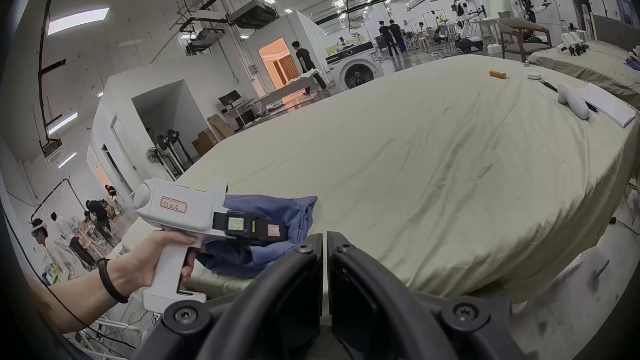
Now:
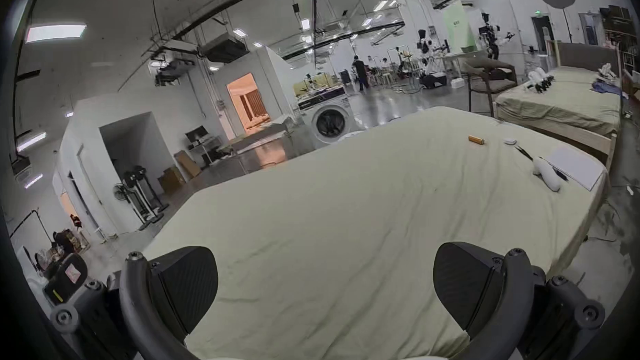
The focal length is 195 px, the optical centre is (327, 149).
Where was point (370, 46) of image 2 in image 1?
[405, 11]
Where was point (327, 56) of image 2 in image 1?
[362, 20]
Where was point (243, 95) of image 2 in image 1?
[277, 61]
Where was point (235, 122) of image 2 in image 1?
[268, 86]
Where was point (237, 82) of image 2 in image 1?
[269, 47]
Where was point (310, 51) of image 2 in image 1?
[343, 15]
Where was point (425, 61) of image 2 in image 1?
[460, 24]
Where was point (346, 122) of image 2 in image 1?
[374, 76]
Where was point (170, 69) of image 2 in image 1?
[200, 38]
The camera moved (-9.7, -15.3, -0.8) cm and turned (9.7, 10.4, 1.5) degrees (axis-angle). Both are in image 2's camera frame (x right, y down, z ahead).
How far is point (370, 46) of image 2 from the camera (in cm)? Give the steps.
Same point in image 1: (405, 11)
Lens distortion: too large to triangulate
Estimated depth ≈ 786.3 cm
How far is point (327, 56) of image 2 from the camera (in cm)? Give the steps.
Same point in image 1: (362, 20)
Lens distortion: too large to triangulate
Estimated depth ≈ 792.5 cm
